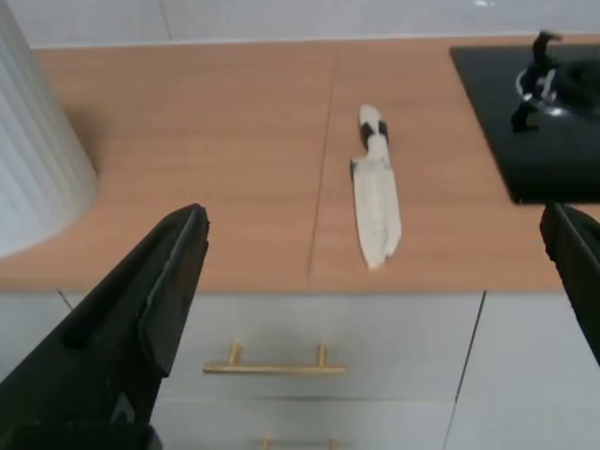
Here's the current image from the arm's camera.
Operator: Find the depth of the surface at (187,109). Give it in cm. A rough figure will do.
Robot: roughly 57 centimeters
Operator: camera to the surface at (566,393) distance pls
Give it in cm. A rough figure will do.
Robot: roughly 43 centimeters
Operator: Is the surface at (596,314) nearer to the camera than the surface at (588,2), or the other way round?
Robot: the surface at (596,314)
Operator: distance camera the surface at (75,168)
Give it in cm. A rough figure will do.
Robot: roughly 45 centimeters
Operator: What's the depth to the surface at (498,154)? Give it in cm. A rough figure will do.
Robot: roughly 44 centimeters
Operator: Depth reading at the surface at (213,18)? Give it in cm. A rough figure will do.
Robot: roughly 82 centimeters
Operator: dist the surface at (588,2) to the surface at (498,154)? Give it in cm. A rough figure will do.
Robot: roughly 51 centimeters
